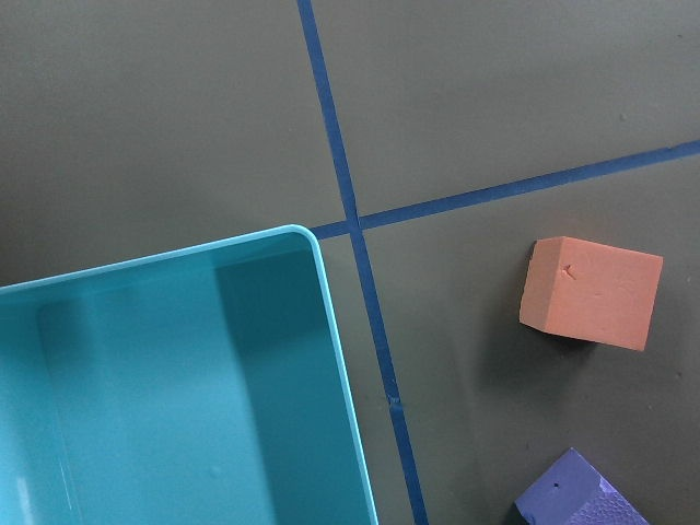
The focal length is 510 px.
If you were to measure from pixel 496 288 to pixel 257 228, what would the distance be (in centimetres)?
18.0

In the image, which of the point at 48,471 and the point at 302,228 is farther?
the point at 48,471

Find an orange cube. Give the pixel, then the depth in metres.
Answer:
(590, 293), 0.312 metres

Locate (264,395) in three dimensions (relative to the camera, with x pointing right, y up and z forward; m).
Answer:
(-0.064, -0.096, 0.377)

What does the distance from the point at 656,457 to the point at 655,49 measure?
0.296 m

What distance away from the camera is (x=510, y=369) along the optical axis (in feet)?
1.223

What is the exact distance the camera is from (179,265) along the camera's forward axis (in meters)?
0.320

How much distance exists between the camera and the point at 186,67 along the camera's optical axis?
1.229 ft

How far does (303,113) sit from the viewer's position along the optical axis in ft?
1.223

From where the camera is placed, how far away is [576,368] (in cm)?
37.1

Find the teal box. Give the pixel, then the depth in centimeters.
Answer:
(164,384), 37.9 centimeters

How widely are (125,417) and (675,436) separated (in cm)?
40.7

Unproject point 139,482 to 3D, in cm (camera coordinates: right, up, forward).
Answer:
(-15.9, -16.3, 38.2)

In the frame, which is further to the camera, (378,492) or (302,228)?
(378,492)

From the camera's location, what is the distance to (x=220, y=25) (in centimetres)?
37.3

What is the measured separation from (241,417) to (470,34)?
32.7cm

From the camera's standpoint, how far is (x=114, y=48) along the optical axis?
0.376 m

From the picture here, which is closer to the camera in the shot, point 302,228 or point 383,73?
point 302,228

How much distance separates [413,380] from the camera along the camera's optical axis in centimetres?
37.5
